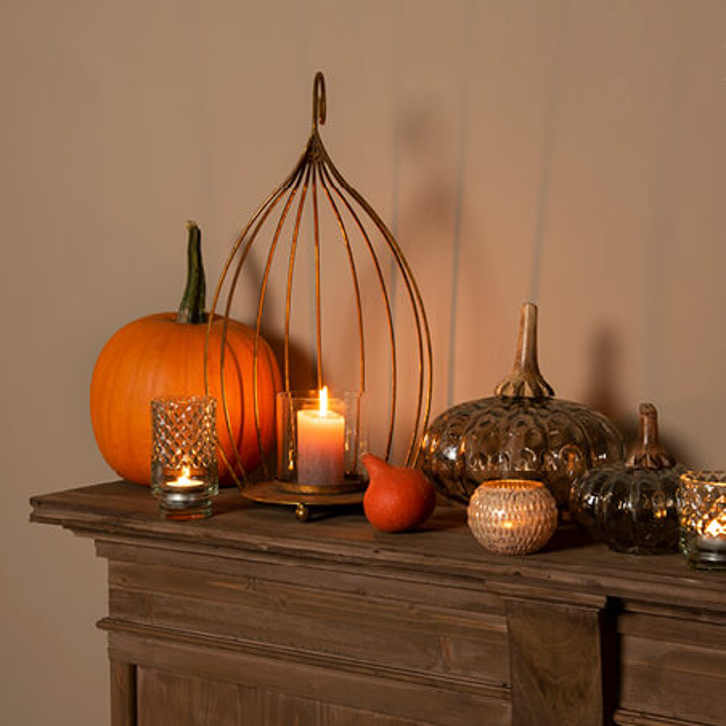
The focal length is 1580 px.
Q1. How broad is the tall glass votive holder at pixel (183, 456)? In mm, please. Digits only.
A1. 61

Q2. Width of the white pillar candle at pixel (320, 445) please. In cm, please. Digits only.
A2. 4.2

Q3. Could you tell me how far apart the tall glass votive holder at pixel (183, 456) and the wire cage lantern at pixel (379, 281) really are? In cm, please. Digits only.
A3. 29.6

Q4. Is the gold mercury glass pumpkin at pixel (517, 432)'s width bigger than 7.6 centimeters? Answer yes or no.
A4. Yes.

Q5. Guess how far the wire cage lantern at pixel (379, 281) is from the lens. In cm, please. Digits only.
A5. 164.4

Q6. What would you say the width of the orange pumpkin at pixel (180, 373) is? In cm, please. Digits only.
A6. 19.2

